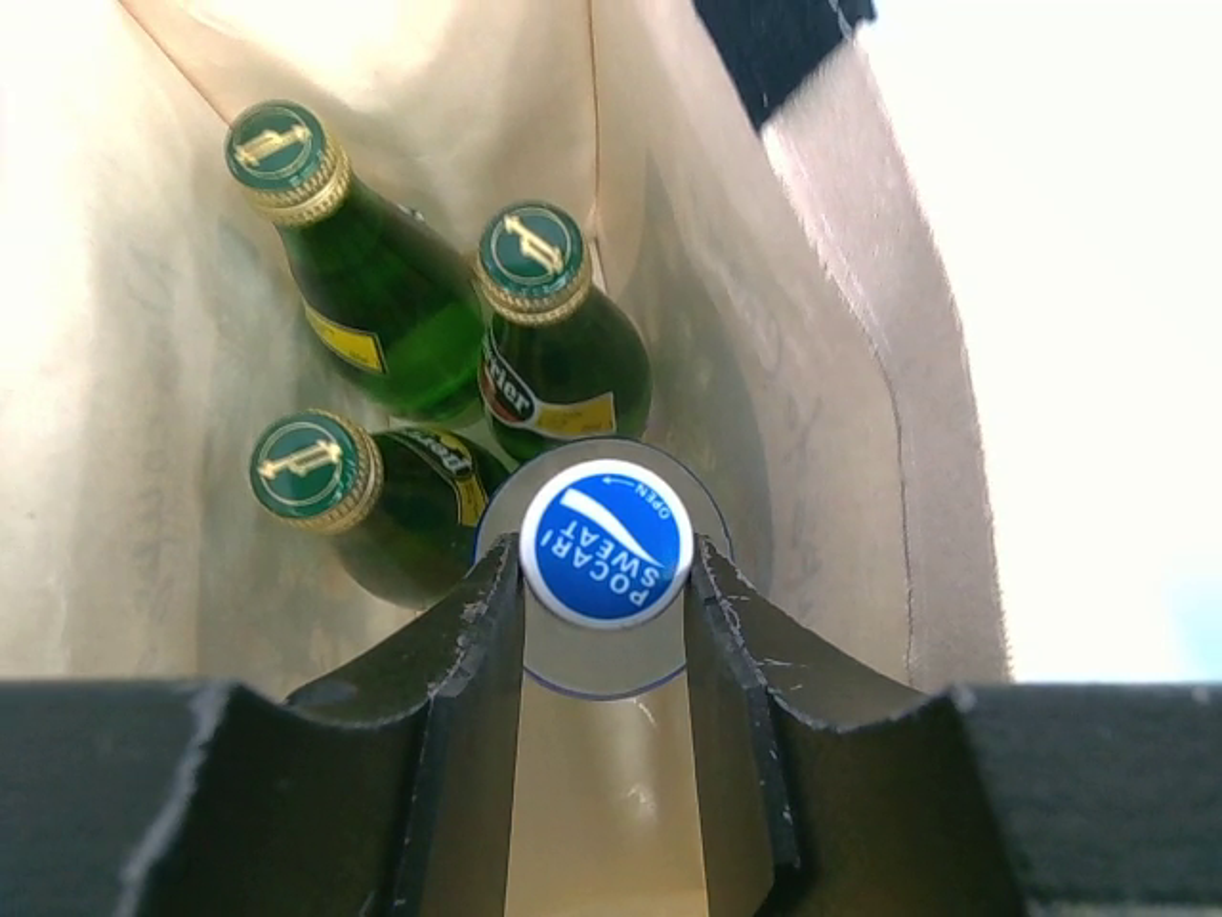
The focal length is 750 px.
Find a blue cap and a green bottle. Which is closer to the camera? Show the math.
Blue cap: at (604, 526), depth ≈ 13.2 cm
Green bottle: at (392, 306), depth ≈ 24.3 cm
Compare the depths: 13.2 < 24.3
Closer: blue cap
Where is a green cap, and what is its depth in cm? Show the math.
Position in the image: (531, 266)
Edges: (533, 201), (533, 323)
Span in the image = 323 - 201 = 122 px
Actual span ≈ 2.9 cm
Depth = focal length × actual span / span in the image = 750 × 2.9 / 122 = 17.8 cm
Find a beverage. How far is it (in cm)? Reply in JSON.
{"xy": [443, 482], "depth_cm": 22.7}
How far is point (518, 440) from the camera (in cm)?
26.3
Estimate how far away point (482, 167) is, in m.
0.26
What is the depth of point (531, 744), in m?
0.33
